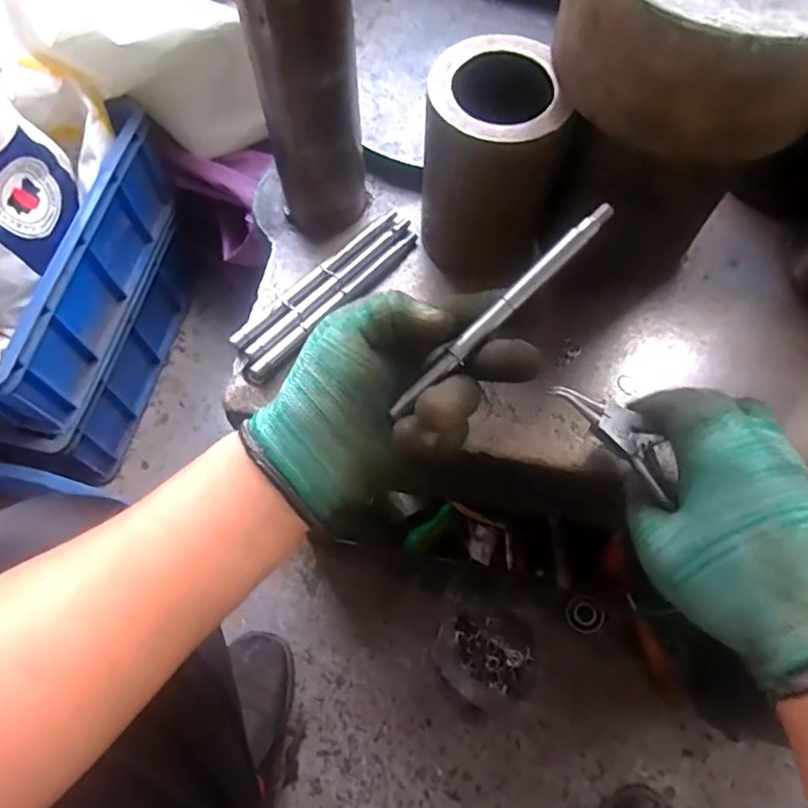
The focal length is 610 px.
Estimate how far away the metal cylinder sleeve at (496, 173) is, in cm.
41.6
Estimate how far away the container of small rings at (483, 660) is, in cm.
74.6
